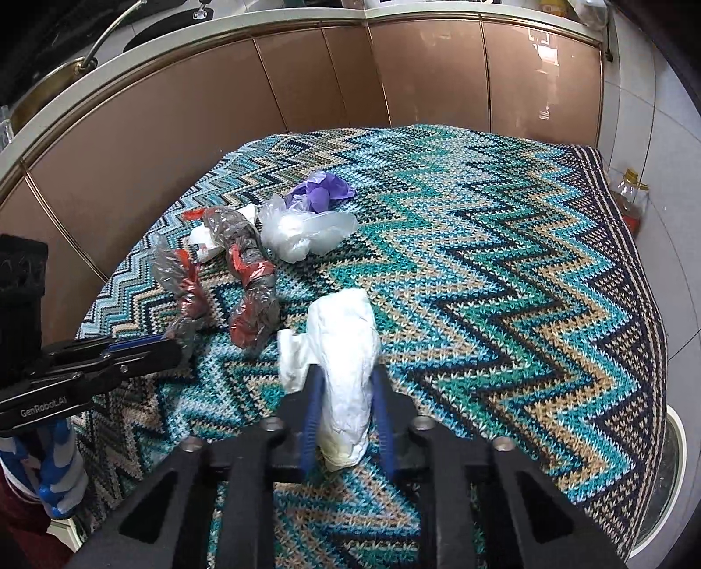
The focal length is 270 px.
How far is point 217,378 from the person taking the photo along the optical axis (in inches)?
5.69

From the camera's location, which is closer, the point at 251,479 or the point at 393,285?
the point at 251,479

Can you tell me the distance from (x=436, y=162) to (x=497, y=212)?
96 mm

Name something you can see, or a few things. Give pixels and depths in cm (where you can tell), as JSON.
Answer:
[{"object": "purple bag", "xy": [322, 192], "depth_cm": 19.1}, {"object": "clear plastic bag", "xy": [302, 233]}, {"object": "bottle", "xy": [631, 197]}, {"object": "crumpled white tissue", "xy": [345, 350], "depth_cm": 11.6}]

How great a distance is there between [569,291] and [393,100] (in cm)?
114.9

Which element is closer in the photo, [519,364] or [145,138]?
[519,364]

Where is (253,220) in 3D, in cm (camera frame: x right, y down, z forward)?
(-8.1, -7.4, 21.9)

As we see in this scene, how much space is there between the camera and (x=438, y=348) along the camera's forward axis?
4.98 inches

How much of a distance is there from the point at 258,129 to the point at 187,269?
547 mm

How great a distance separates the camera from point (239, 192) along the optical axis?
295 millimetres

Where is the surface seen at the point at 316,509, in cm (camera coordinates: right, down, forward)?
(-1.3, 9.0, 9.3)

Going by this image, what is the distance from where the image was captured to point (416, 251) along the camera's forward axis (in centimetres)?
16.8

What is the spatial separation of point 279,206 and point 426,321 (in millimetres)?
136

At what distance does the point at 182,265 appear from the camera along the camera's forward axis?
163 mm

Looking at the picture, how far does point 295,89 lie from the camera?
55.2cm

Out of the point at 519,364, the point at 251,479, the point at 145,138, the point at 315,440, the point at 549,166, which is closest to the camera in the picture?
the point at 251,479

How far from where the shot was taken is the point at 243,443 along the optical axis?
0.067 m

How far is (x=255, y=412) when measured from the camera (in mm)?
127
